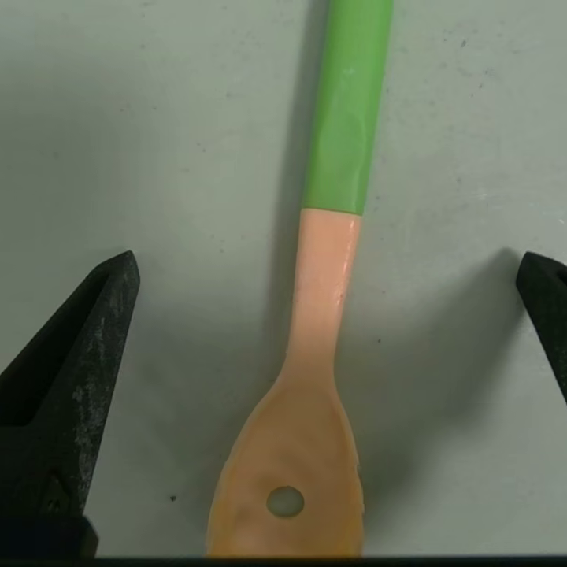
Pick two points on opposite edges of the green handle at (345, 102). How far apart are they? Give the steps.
Physical span ~ 1.3 cm
Edges: (317, 99), (377, 107)
Span in pixels = sqrt((377 - 317)**2 + (107 - 99)**2) = 61 px
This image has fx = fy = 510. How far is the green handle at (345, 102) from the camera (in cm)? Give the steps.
Depth = focal length * physical span / span in pixels = 510 * 1.3 / 61 = 10.9 cm
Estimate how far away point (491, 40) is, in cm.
12.1
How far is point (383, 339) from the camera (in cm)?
12.8
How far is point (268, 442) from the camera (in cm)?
11.7
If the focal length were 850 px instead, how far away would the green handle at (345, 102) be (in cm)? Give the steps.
Depth = focal length * physical span / span in pixels = 850 * 1.3 / 61 = 18.1 cm
